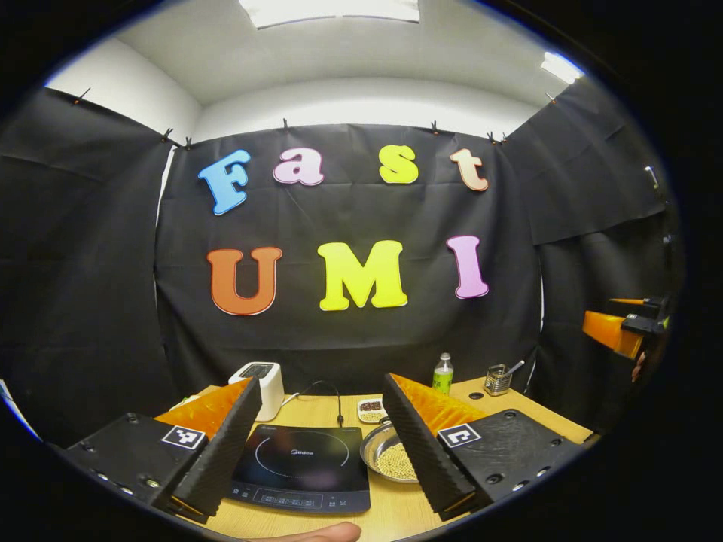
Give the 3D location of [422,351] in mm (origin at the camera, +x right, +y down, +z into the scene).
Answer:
(246, 350, 874)

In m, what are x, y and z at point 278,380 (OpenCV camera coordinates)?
(-0.241, 0.380, 0.628)

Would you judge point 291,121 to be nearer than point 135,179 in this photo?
No

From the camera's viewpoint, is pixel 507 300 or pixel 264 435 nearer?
pixel 264 435

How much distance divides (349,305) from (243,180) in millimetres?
755

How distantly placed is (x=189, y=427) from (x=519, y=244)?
47.29 inches

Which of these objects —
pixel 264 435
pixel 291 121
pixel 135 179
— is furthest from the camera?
pixel 291 121

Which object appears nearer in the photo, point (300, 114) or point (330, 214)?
point (330, 214)

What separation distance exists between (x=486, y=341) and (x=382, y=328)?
1.498 ft

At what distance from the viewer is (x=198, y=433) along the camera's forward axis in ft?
0.182

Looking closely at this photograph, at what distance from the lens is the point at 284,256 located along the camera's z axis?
88.6cm

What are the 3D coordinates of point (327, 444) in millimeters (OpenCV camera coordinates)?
(-56, 430, 392)

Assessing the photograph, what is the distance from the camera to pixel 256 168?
35.61 inches

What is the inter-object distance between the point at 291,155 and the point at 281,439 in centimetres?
117.8

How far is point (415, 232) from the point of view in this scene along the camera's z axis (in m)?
0.965

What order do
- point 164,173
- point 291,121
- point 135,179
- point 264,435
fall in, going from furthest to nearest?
point 291,121 → point 164,173 → point 135,179 → point 264,435

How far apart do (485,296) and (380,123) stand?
3.903ft

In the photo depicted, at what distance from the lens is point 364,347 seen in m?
0.855

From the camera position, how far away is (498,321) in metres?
0.883

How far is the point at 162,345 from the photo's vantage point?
67.1 cm

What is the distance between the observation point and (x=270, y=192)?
90.7 cm

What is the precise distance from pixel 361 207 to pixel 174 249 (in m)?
0.829

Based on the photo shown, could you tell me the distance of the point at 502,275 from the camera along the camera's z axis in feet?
3.024
